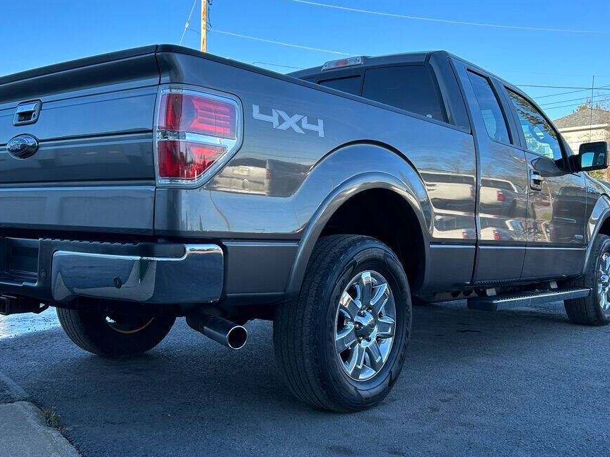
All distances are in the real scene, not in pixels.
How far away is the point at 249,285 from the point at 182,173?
57cm

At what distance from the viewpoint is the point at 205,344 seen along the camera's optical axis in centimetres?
515

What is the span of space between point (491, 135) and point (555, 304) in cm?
396

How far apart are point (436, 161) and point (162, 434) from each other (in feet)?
7.02

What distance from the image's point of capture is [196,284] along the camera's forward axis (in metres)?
2.64

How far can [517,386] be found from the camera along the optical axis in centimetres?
414

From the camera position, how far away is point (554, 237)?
5498mm

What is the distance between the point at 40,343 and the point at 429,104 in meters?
3.24

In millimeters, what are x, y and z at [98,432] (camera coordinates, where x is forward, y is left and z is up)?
(3099, 937, -927)

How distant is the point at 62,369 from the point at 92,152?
1899 mm

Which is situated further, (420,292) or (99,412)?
(420,292)

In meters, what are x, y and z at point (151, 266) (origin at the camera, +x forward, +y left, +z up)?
(2.57, 0.58, -0.14)

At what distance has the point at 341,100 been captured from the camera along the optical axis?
3.36 meters

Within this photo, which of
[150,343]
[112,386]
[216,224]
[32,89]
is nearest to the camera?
[216,224]

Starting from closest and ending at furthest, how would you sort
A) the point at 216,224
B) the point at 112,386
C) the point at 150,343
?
the point at 216,224
the point at 112,386
the point at 150,343

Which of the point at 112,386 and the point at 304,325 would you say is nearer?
the point at 304,325

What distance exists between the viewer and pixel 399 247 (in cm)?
418

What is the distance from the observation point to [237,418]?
3.38 meters

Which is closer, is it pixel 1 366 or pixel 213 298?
pixel 213 298

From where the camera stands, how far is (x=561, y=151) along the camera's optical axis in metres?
6.00

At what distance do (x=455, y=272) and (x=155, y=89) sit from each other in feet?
7.63

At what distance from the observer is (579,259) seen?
5952mm

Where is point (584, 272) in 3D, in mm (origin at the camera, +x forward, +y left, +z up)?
(6055, -2424, -387)
